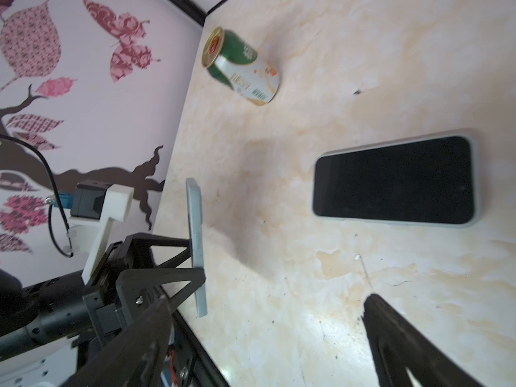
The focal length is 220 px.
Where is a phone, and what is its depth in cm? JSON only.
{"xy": [408, 182], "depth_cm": 20.1}
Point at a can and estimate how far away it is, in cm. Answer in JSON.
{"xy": [232, 61], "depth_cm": 29.7}
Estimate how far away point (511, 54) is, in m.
0.175
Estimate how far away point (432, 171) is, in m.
0.190
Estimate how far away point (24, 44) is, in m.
0.472
